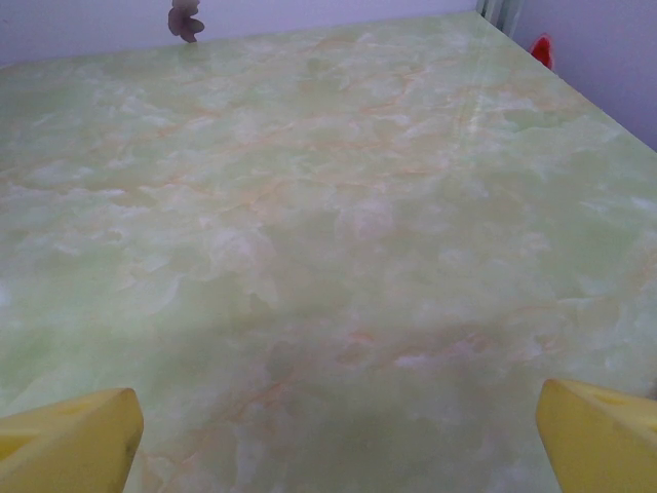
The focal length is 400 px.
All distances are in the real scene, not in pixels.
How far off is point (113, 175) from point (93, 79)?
0.481 feet

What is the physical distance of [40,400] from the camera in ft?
0.531

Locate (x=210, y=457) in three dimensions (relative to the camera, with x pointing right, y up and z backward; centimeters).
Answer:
(-4.5, -7.8, -14.7)

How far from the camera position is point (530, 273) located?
198 mm

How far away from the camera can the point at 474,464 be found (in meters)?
0.143

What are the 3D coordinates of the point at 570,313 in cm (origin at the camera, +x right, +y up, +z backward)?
(11.0, -3.1, -18.3)

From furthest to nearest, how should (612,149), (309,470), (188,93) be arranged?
(188,93) > (612,149) > (309,470)

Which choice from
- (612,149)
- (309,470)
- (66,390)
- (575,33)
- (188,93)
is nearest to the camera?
(309,470)

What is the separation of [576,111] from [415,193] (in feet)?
0.523

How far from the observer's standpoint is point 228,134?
28.3 cm

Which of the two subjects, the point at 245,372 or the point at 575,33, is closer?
the point at 245,372

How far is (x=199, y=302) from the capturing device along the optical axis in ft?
0.628

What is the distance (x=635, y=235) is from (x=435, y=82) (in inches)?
7.42

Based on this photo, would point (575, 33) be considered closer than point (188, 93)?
No

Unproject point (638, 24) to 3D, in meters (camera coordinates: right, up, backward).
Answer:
(0.226, 0.164, -0.292)

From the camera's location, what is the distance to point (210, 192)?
24.3 centimetres

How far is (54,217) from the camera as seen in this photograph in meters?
0.232

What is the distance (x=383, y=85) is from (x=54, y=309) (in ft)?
0.897

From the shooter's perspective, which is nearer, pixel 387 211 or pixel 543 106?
pixel 387 211

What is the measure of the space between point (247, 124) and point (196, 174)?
2.40 inches

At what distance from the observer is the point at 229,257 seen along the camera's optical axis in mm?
209

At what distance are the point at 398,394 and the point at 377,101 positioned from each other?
0.746 ft

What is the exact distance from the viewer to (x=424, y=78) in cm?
33.1
